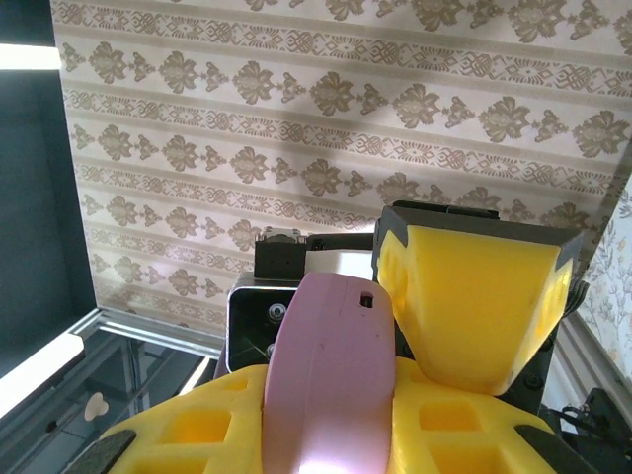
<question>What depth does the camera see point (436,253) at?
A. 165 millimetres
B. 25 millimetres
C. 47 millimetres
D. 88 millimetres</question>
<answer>D</answer>
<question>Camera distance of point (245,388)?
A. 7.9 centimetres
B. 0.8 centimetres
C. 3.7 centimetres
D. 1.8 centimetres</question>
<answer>A</answer>
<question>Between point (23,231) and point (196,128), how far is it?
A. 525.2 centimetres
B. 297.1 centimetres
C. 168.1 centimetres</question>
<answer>B</answer>
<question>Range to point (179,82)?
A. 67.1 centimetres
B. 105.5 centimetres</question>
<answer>A</answer>
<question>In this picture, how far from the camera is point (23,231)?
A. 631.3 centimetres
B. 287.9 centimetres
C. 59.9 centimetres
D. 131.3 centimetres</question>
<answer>B</answer>
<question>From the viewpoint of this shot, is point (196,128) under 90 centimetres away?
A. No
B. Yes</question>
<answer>B</answer>
